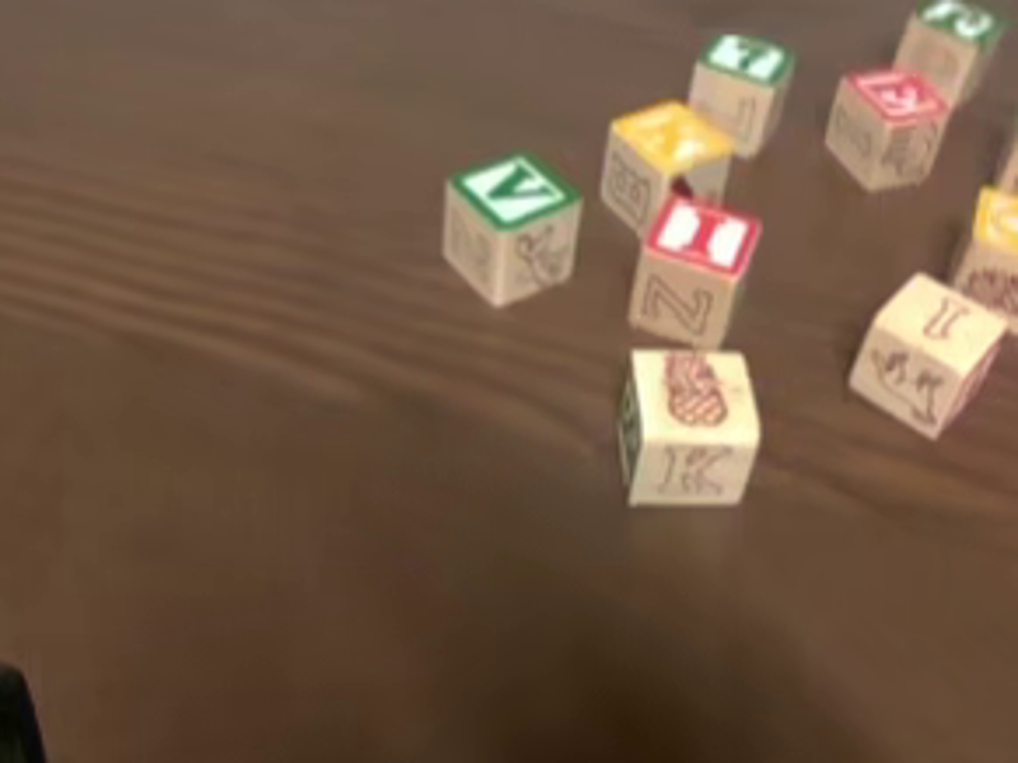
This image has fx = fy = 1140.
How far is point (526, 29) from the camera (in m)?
0.465
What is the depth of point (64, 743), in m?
0.238
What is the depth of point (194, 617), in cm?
26.3
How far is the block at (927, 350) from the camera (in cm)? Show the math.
Actual size ≈ 3.9 cm
Endpoints: (893, 414), (958, 294)
Apparent size = √((958 − 893)² + (414 − 294)²) = 136 px
Distance = focal length × actual size / apparent size = 1140 × 3.9 / 136 = 32.7 cm
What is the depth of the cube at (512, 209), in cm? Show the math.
Actual size ≈ 4.4 cm
Endpoints: (512, 155), (512, 299)
Apparent size = 299 − 155 = 144 px
Distance = focal length × actual size / apparent size = 1140 × 4.4 / 144 = 34.8 cm
